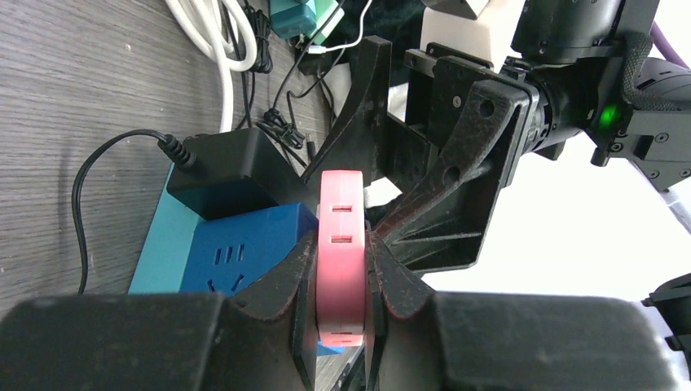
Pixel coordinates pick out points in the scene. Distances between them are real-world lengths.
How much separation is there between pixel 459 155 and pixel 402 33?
0.29m

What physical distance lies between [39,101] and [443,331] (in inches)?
7.17

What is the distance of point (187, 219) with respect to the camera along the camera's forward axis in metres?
0.18

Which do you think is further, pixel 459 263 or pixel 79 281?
pixel 459 263

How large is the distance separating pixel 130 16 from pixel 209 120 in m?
0.07

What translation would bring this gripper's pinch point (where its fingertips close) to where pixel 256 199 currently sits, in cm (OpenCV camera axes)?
(-4.0, -1.7, 1.8)

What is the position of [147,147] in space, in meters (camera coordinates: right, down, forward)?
(-0.108, -0.028, 0.191)

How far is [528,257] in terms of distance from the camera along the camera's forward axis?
70.6cm

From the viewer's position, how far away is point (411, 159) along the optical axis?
230 millimetres

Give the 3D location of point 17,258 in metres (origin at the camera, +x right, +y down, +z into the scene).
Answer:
(-0.123, 0.023, 0.131)

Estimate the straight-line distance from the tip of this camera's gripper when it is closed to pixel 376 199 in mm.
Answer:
287

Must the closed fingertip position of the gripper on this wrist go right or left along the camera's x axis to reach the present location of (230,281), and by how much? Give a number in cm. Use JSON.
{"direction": "left", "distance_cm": 4.8}

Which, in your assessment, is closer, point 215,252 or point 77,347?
point 77,347

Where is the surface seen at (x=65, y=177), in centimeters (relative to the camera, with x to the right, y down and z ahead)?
(-12.1, -0.9, 15.0)

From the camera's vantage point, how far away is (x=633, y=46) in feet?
0.65

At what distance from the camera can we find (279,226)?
159 mm

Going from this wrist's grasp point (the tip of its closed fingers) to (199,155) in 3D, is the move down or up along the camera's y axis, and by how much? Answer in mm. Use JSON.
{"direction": "up", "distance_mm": 38}

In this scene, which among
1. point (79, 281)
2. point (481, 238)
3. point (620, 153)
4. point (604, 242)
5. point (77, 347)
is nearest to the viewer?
point (77, 347)

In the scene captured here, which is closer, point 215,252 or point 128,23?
point 215,252

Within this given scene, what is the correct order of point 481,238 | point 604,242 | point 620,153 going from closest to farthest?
point 481,238, point 620,153, point 604,242

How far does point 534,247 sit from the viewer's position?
2.297ft

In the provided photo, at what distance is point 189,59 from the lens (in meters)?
0.23

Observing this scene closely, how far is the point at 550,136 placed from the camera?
0.23 meters

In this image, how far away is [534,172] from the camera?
689 millimetres

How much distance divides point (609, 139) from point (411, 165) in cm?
12.4

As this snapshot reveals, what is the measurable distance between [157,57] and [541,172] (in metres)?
0.69

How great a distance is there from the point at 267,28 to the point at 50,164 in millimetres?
217
